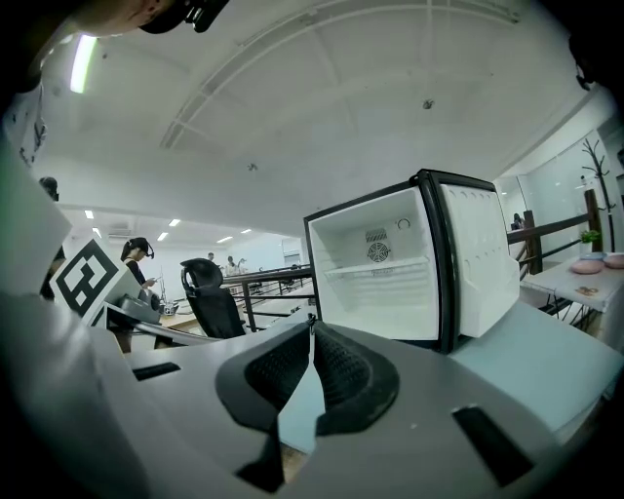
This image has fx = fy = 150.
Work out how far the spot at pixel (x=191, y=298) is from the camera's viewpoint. 68.1 cm.
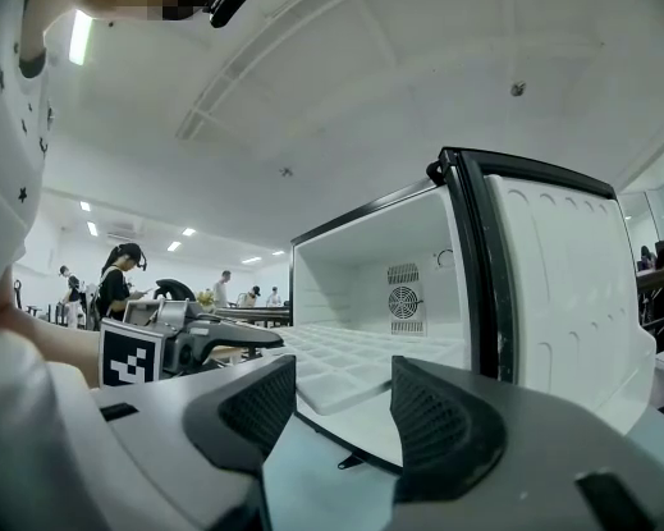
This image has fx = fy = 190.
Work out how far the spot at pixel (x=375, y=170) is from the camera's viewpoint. 259.3 cm.
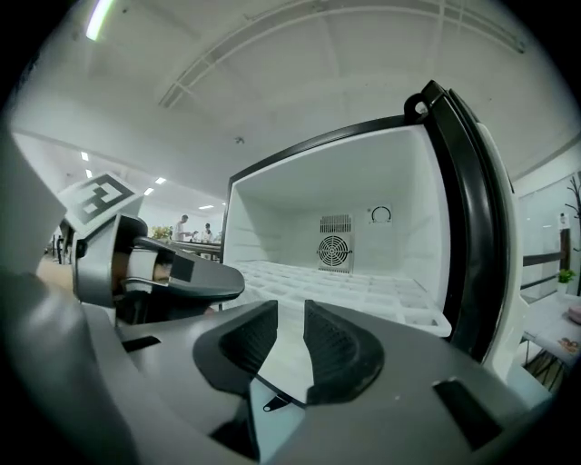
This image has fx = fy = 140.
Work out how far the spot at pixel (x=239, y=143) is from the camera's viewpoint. 227.5 cm.
